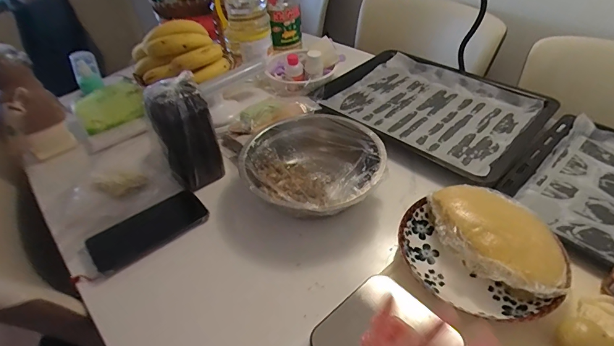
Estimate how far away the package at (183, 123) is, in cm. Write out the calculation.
Endpoints: (163, 79), (209, 183)
Real size ≈ 17.9 cm
Apparent size = √((209 − 163)² + (183 − 79)²) = 114 px
Focal length ≈ 370 px
Depth = focal length × real size / apparent size = 370 × 17.9 / 114 = 58.1 cm
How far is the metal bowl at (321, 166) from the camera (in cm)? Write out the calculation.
Endpoints: (237, 165), (386, 165)
Real size ≈ 23.2 cm
Apparent size = 386 − 237 = 149 px
Depth = focal length × real size / apparent size = 370 × 23.2 / 149 = 57.6 cm
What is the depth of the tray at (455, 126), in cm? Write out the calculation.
Endpoints: (326, 84), (529, 146)
Real size ≈ 42.3 cm
Apparent size = √((529 − 326)² + (146 − 84)²) = 212 px
Depth = focal length × real size / apparent size = 370 × 42.3 / 212 = 73.8 cm
